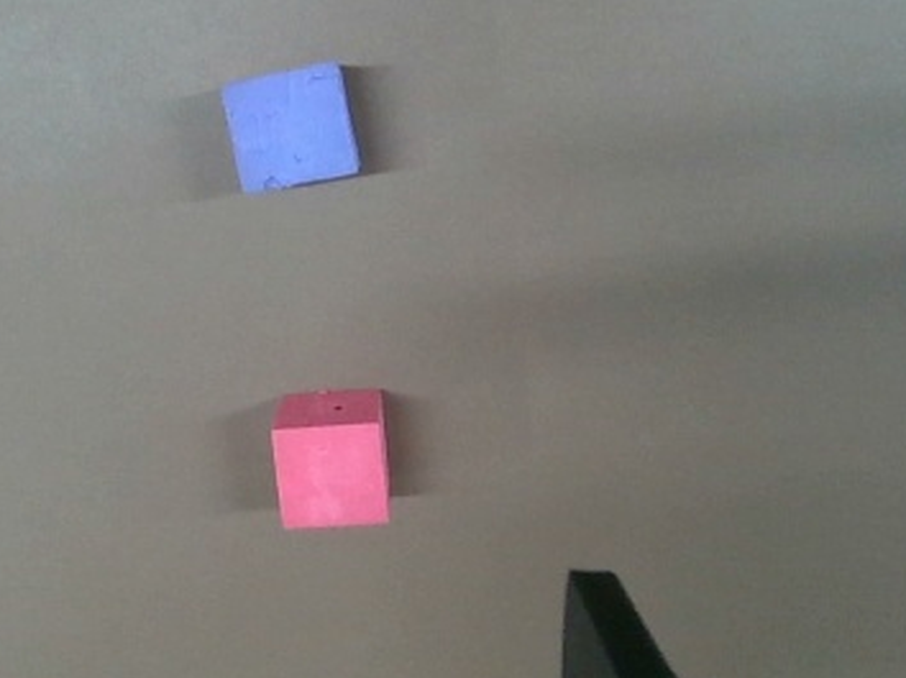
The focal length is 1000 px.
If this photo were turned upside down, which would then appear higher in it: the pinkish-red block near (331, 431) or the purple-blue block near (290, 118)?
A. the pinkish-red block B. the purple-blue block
A. the pinkish-red block
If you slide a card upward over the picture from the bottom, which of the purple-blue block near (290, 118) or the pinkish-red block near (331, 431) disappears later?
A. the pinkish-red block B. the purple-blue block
B. the purple-blue block
